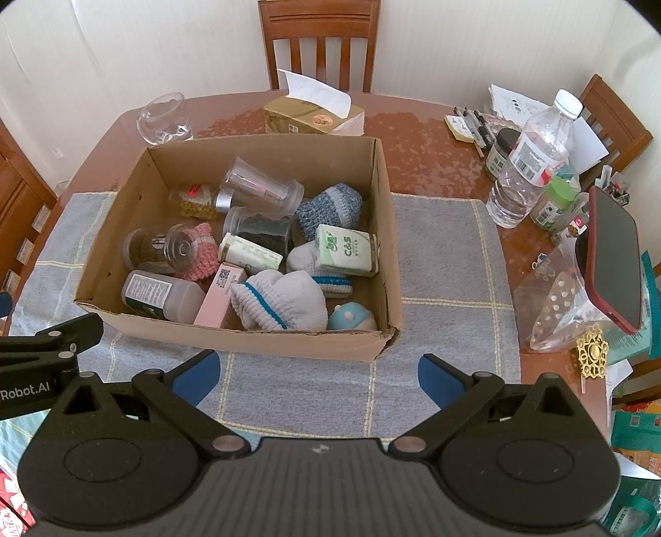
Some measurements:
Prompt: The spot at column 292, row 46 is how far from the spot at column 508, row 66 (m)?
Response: Around 0.791 m.

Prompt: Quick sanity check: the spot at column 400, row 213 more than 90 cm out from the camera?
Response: No

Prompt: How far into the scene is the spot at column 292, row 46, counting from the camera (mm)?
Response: About 799 mm.

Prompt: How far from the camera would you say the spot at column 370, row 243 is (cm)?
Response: Maybe 31.8 cm.

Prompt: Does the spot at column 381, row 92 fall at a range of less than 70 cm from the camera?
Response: No

